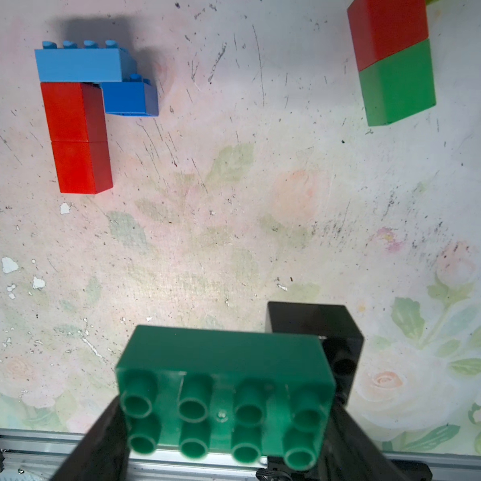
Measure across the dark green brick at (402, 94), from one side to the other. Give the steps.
True span ~ 3.8 cm
Opposite edges: (388, 57), (411, 114)
Span in the image = sqrt((411 - 388)**2 + (114 - 57)**2) = 61 px
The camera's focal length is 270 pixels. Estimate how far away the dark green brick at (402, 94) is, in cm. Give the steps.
Distance = focal length * true span / span in the image = 270 * 3.8 / 61 = 16.8 cm
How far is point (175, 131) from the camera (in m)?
0.24
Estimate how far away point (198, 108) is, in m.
0.23
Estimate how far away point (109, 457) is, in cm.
7.6
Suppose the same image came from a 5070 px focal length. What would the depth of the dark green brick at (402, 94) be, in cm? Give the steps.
Distance = focal length * true span / span in the image = 5070 * 3.8 / 61 = 315.8 cm
